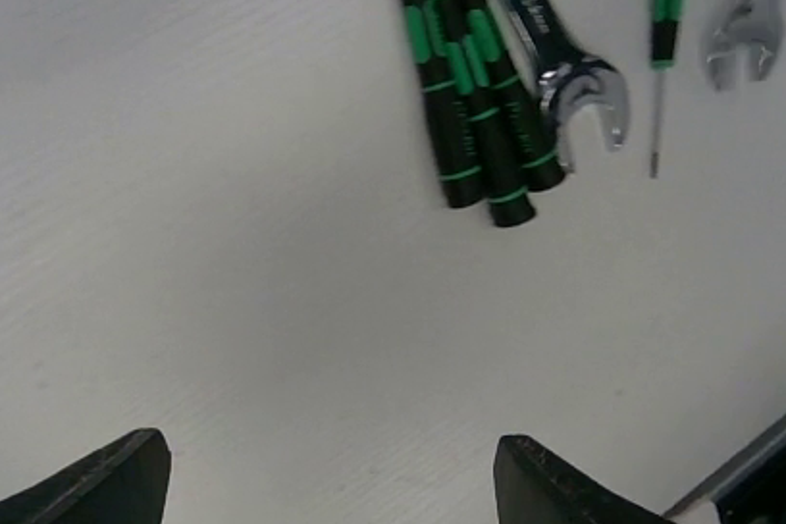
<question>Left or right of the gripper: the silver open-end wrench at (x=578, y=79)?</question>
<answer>Right.</answer>
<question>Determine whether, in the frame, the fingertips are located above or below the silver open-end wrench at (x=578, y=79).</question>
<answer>Below.</answer>
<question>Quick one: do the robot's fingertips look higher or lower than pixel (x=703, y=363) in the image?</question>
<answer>Lower.</answer>
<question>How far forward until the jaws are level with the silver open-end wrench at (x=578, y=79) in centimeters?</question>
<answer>21 centimetres.</answer>
